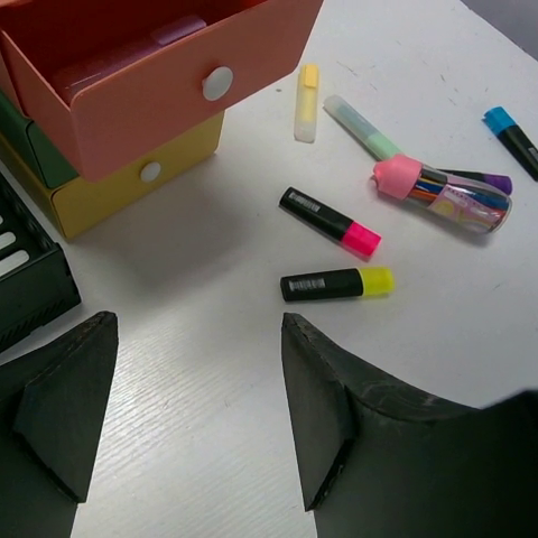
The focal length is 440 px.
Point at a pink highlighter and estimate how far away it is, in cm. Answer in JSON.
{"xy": [331, 221], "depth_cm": 43.2}
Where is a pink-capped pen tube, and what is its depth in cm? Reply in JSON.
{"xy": [446, 196], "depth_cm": 43.7}
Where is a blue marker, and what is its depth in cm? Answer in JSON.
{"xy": [517, 142], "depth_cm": 52.0}
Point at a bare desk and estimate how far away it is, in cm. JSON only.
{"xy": [200, 325], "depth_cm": 38.4}
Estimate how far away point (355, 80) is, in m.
0.556
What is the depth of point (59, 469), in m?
0.096
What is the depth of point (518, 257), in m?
0.458
